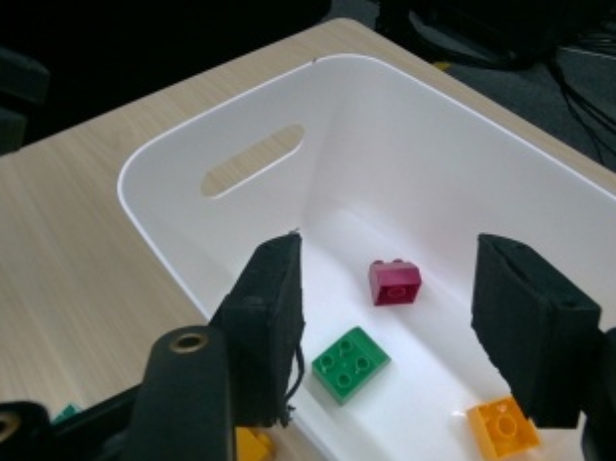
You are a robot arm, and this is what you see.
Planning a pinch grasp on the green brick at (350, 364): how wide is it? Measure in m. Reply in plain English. For the green brick at (350, 364), the width is 0.043 meters.
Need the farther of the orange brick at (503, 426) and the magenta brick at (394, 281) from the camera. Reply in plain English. Of the orange brick at (503, 426) and the magenta brick at (394, 281), the more remote from the camera is the magenta brick.
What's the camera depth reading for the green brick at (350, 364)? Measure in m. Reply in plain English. Measured from the camera, the green brick at (350, 364) is 0.286 meters away.
